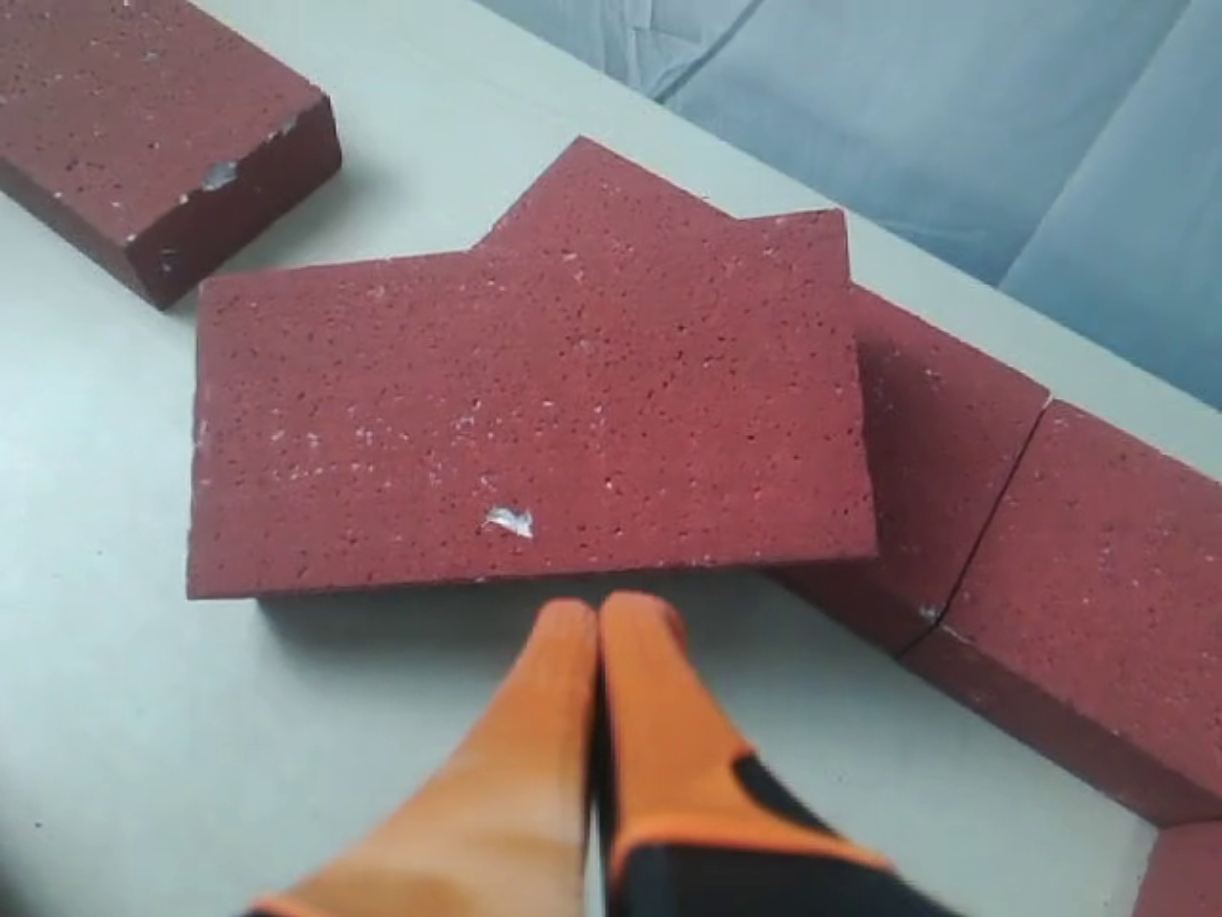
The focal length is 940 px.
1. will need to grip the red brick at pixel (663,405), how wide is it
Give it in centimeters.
about 11.3 centimeters
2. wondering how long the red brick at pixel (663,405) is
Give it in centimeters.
about 23.9 centimeters
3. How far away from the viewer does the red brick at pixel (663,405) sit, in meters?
about 0.318 meters
